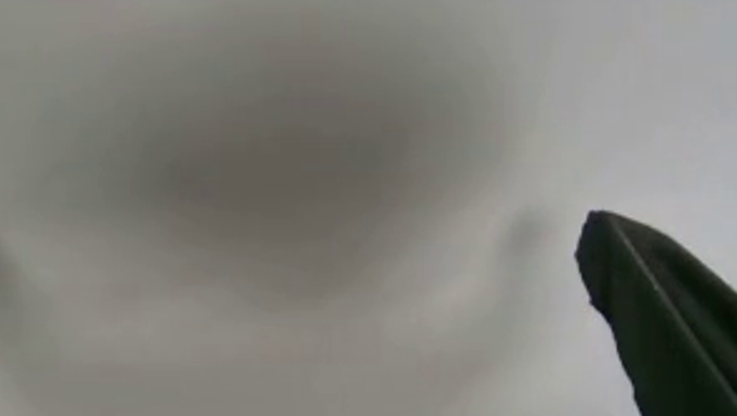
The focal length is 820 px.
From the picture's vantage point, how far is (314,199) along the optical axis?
16.1 centimetres

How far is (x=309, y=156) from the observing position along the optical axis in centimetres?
15.0

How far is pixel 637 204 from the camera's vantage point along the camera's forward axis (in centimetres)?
19.4

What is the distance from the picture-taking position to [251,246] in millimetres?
169

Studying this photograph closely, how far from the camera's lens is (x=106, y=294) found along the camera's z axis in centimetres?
16.8

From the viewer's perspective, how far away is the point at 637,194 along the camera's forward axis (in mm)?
189

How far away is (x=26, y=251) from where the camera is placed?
0.152 meters

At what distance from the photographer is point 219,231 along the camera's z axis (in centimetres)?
16.2

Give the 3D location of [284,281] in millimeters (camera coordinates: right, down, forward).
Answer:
(-19, 16, 181)

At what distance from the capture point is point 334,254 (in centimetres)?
17.8
